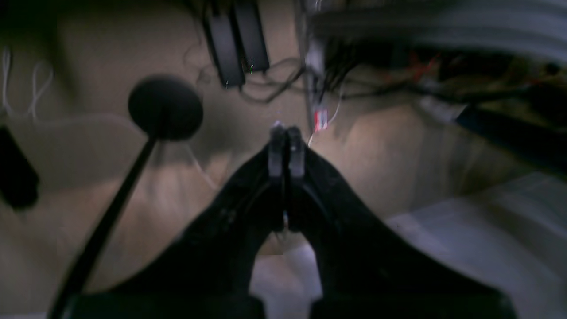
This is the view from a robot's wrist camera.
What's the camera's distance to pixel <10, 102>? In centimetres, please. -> Around 56.3 centimetres.
